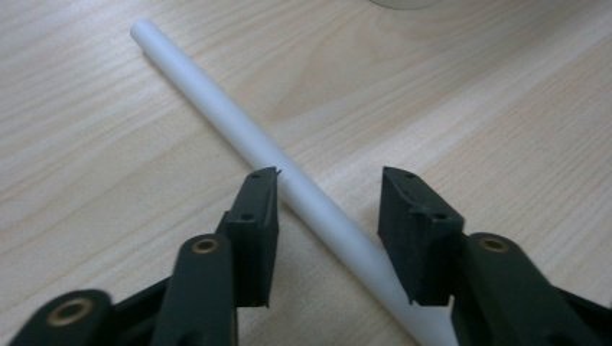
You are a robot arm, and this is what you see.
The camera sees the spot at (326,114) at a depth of 13 cm.
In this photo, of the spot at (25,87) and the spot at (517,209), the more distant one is the spot at (25,87).
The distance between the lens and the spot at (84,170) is 12 cm.
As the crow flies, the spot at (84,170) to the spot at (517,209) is 16 cm.
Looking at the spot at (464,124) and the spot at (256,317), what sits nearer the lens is the spot at (256,317).
